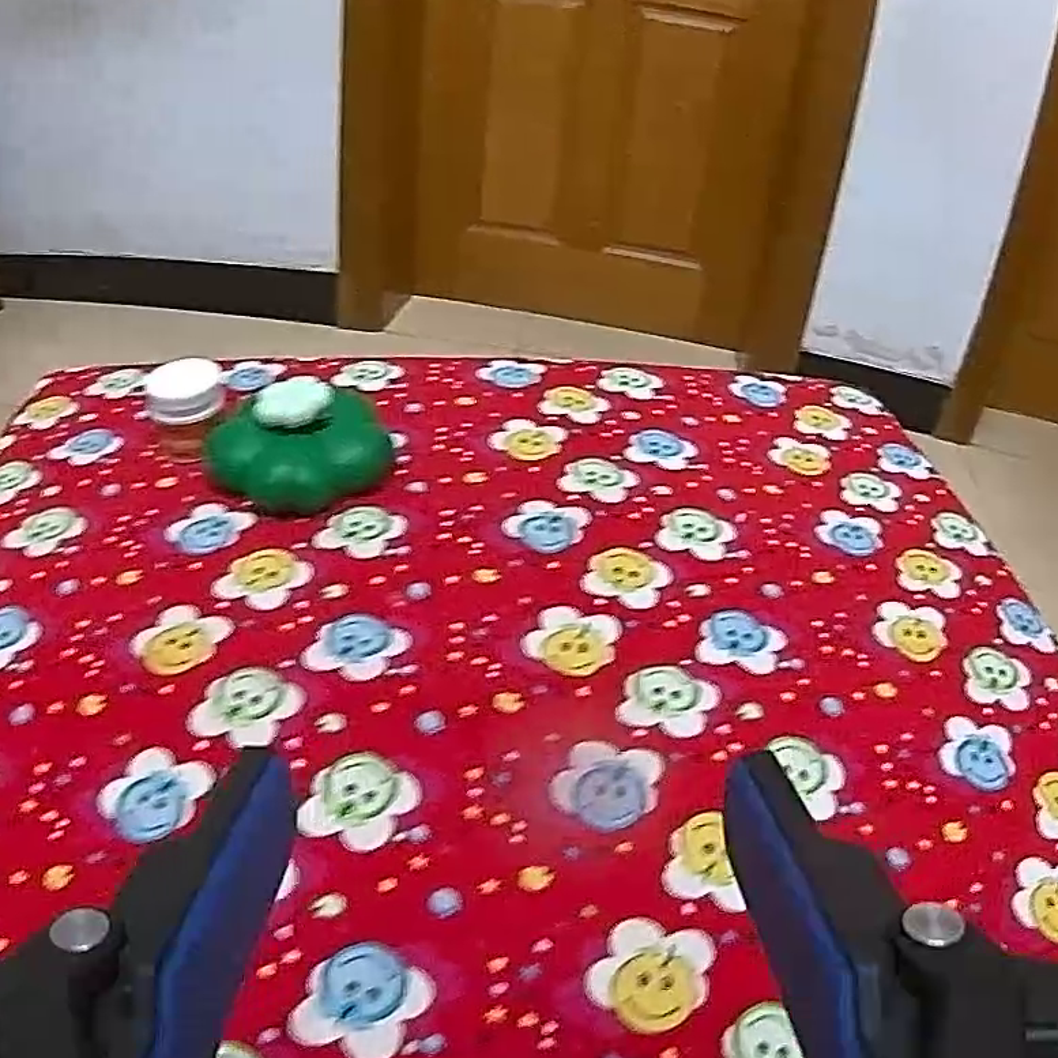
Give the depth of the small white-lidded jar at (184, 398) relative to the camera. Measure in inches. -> Somewhere near 15.6 inches.
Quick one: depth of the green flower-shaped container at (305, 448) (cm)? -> Approximately 39.3 centimeters.
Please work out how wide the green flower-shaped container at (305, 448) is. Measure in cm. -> Around 8.7 centimeters, I'd say.
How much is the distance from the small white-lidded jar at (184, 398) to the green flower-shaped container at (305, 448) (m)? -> Around 0.072 meters, point to point.
